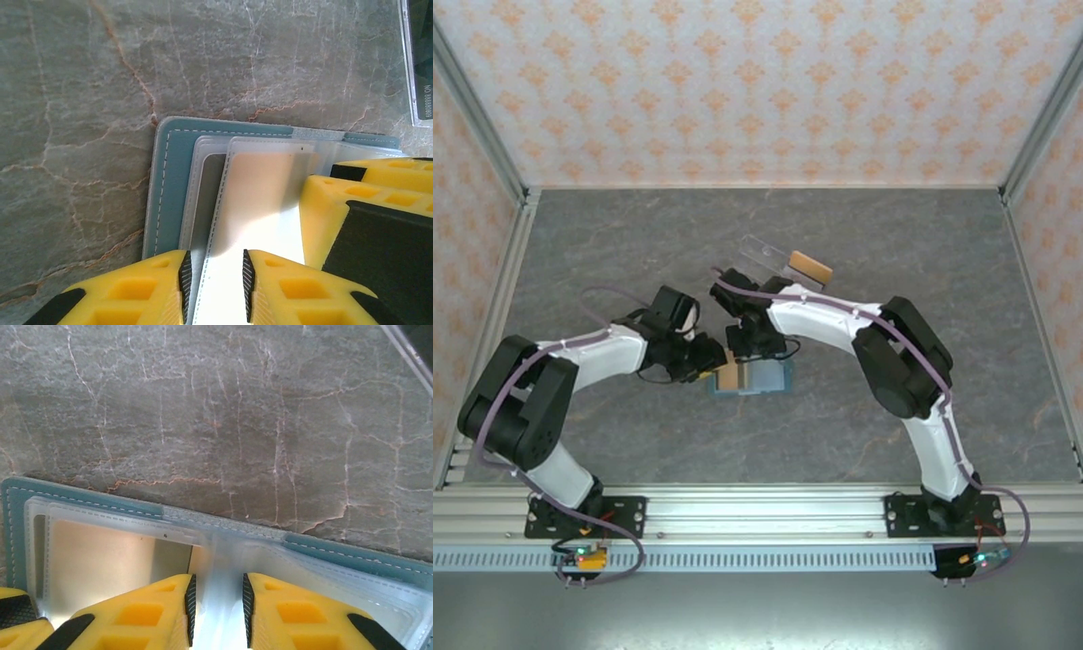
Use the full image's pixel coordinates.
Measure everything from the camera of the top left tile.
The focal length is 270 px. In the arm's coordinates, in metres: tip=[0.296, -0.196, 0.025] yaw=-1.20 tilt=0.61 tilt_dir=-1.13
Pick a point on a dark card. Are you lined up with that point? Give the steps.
Dark card: at (420, 61)
Where the gripper would land if it went straight down: (201, 245)
Offset right in the picture ≈ 0.138 m
Offset up in the picture ≈ 0.060 m
Picture right, in the arm's axes = (cos(yaw), sin(yaw)) = (cos(-1.20), sin(-1.20)) = (0.362, -0.932)
Picture up, in the arm's axes = (-sin(yaw), cos(yaw)) = (0.932, 0.362)
Move = offset right · picture right + offset up · picture up = 0.138 · (0.362, -0.932) + 0.060 · (0.932, 0.362) = (0.106, -0.107) m
New position = tip + move = (0.296, -0.196) + (0.106, -0.107) = (0.402, -0.303) m
Length of the move = √(0.106² + (-0.107)²) = 0.151 m
Lined up (within 0.02 m)? 0.151 ≥ 0.02, so no
